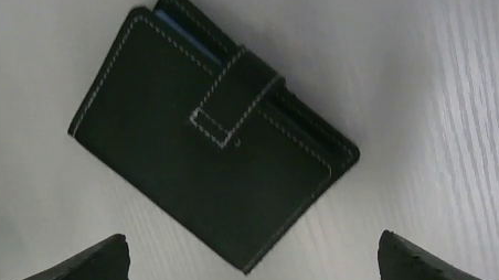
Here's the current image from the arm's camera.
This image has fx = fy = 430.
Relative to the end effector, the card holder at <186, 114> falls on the left.
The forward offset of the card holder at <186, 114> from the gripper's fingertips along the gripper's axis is 2.2 inches.
